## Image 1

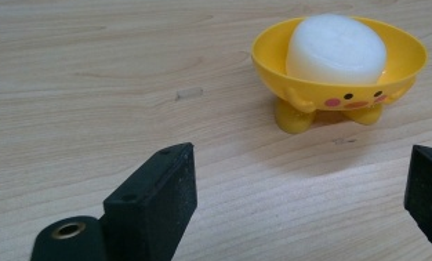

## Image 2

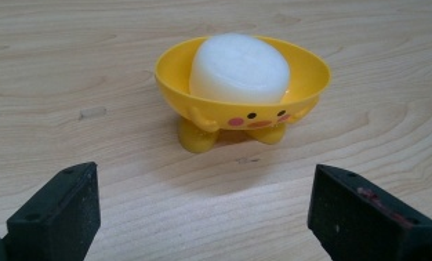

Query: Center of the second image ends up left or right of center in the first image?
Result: right
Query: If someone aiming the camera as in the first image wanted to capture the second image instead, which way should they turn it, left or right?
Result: right
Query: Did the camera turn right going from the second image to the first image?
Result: no
